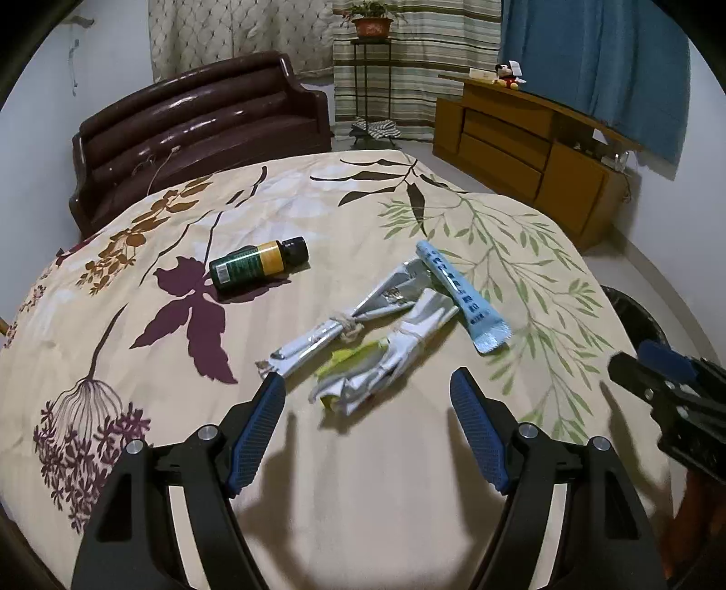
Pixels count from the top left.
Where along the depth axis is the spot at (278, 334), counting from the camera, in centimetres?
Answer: 15.7 centimetres or so.
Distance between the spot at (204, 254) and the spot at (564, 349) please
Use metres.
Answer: That's roughly 0.284 metres.
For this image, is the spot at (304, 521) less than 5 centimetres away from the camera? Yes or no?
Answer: no
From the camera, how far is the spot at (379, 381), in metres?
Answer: Maybe 0.123 metres.
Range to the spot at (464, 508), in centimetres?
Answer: Looks like 9.5 centimetres.
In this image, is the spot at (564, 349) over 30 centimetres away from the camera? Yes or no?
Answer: no
